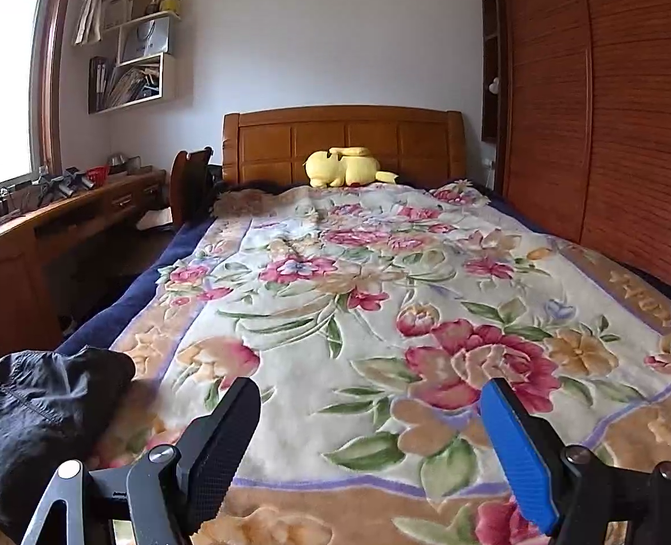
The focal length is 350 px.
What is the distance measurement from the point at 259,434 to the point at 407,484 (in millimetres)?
192

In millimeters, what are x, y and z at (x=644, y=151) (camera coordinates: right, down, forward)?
(898, -386, 704)

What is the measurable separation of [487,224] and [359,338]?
78.7 cm

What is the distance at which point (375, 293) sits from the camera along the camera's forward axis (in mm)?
774

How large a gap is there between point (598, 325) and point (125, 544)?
0.843 m

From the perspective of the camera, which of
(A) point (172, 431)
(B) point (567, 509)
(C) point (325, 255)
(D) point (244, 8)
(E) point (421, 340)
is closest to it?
(B) point (567, 509)

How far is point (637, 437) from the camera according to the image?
30.4 centimetres

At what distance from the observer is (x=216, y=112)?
186.9 centimetres

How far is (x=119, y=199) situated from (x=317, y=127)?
3.677 feet

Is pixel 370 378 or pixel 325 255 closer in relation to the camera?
pixel 370 378

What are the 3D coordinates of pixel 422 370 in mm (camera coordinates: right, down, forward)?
(134, 151, 523)

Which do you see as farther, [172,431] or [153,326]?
[153,326]

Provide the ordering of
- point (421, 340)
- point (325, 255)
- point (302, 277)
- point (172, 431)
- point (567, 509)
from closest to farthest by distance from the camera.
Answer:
point (567, 509)
point (172, 431)
point (421, 340)
point (302, 277)
point (325, 255)

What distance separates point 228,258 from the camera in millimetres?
1041

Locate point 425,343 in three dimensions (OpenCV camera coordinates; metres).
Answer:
(0.155, 0.123, 0.589)

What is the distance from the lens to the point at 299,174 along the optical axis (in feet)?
6.265

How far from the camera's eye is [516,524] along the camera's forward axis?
0.244 metres

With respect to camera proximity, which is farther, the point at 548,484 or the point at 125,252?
the point at 125,252

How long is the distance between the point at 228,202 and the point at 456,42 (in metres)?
1.624

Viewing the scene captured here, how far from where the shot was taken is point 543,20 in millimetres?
1063

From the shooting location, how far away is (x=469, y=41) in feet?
5.679

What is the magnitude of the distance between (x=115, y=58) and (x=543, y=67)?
2247 millimetres

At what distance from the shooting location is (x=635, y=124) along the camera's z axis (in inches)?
28.10
